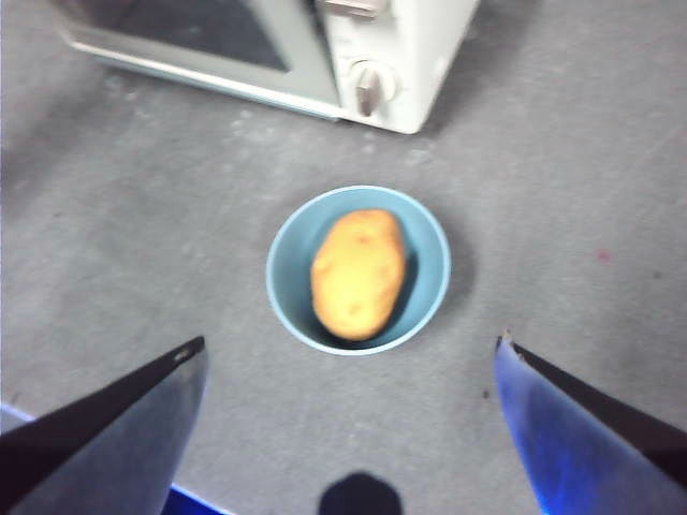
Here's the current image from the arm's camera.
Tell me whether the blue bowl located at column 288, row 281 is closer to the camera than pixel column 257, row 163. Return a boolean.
True
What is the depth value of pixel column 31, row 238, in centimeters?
Approx. 42.4 cm
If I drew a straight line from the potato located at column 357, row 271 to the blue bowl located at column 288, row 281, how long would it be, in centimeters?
Approx. 5.4 cm
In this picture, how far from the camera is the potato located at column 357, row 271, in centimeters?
Approx. 31.7 cm
